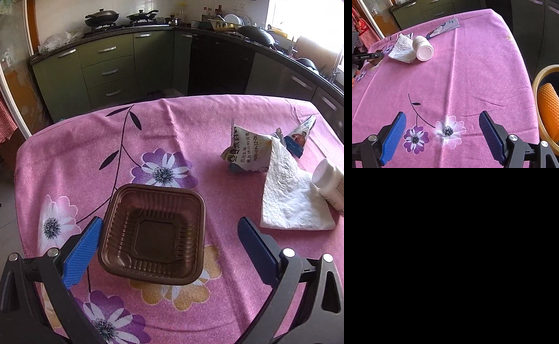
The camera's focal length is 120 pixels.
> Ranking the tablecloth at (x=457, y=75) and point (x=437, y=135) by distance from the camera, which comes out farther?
tablecloth at (x=457, y=75)
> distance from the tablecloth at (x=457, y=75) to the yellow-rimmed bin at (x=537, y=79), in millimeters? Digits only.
185
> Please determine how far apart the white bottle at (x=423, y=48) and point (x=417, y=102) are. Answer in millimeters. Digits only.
128
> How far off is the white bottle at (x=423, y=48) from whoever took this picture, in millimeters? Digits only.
268
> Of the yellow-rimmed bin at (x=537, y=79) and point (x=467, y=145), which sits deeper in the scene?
yellow-rimmed bin at (x=537, y=79)
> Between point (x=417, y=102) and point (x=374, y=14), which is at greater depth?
point (x=374, y=14)
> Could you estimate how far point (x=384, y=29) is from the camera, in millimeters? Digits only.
1176
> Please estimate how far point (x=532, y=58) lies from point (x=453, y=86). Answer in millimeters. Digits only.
864
